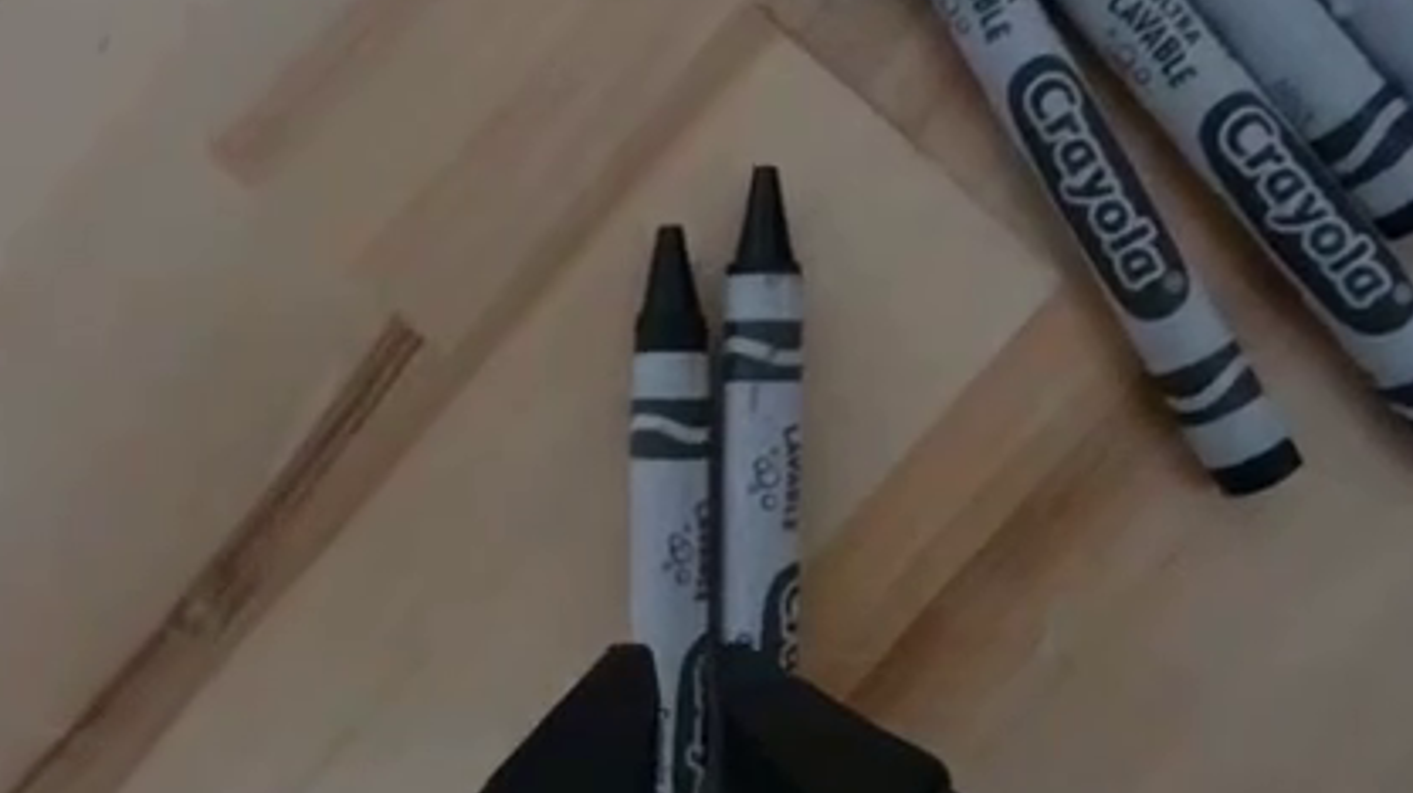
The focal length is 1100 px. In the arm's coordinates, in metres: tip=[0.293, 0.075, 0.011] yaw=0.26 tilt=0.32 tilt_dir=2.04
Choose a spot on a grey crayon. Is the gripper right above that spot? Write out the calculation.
Grey crayon: at (1252, 157)
Where the gripper would land: (698, 667)
Offset right in the image: about 0.057 m
Offset up in the image: about 0.055 m
Image right, in the arm's axes = (cos(yaw), sin(yaw)) = (cos(0.26), sin(0.26)) = (0.966, 0.257)
Image up, in the arm's axes = (-sin(yaw), cos(yaw)) = (-0.257, 0.966)
Move = offset right * image right + offset up * image up = 0.057 * (0.966, 0.257) + 0.055 * (-0.257, 0.966) = (0.041, 0.068) m
Goal = tip + move = (0.293, 0.075) + (0.041, 0.068) = (0.334, 0.143) m
Length of the move = sqrt(0.041^2 + 0.068^2) = 0.079 m
Lined up (within 0.02 m)? 0.079 >= 0.02, so no
